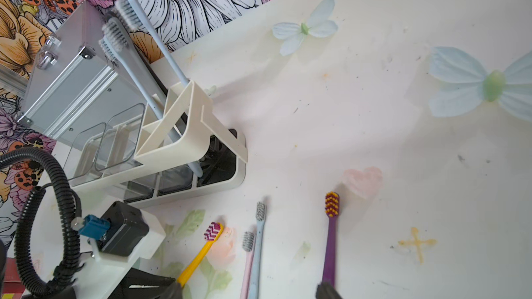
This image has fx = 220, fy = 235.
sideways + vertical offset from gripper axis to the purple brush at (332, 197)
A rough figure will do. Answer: It's 8 centimeters right and 4 centimeters down.
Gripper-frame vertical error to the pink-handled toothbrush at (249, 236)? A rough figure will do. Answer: The gripper should go 10 centimeters down.
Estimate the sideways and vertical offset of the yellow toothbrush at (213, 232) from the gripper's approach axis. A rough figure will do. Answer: You'd move 5 centimeters left and 11 centimeters down.
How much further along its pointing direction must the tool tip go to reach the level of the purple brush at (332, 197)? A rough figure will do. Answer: Around 12 centimeters to go.
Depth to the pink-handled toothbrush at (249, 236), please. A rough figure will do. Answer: 26 centimeters, roughly.
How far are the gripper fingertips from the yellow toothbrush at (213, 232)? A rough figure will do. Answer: Roughly 20 centimeters.
